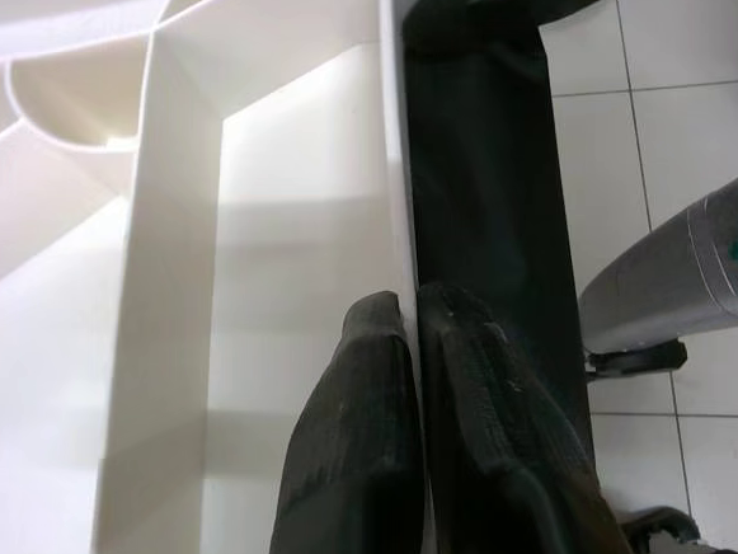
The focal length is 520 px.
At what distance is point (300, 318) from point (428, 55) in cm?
8.0

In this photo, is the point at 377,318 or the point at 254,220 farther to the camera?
the point at 254,220

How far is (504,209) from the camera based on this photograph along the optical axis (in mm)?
129

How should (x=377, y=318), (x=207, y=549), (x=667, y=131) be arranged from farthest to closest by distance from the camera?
1. (x=667, y=131)
2. (x=207, y=549)
3. (x=377, y=318)

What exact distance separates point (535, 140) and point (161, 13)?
0.356ft

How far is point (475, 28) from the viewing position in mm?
142

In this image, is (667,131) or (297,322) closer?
(297,322)

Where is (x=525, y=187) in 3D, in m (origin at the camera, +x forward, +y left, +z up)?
(0.130, -0.039, 0.022)

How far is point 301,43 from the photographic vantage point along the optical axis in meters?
0.152

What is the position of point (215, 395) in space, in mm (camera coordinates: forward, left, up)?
(135, 40, -31)

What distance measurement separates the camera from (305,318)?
137mm

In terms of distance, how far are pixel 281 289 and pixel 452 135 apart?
0.201 feet

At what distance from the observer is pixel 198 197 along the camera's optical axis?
0.148 meters

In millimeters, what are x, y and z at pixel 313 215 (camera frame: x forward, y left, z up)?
(149, 16, 18)

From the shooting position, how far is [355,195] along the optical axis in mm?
148

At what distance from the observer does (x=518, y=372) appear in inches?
2.57

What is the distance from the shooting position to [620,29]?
890 mm

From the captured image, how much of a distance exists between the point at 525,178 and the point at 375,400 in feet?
0.283

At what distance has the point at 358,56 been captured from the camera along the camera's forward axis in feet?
0.520

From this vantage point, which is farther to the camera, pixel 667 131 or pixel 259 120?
pixel 667 131

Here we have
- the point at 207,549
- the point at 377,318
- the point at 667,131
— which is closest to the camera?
the point at 377,318

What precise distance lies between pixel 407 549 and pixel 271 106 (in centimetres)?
13.7
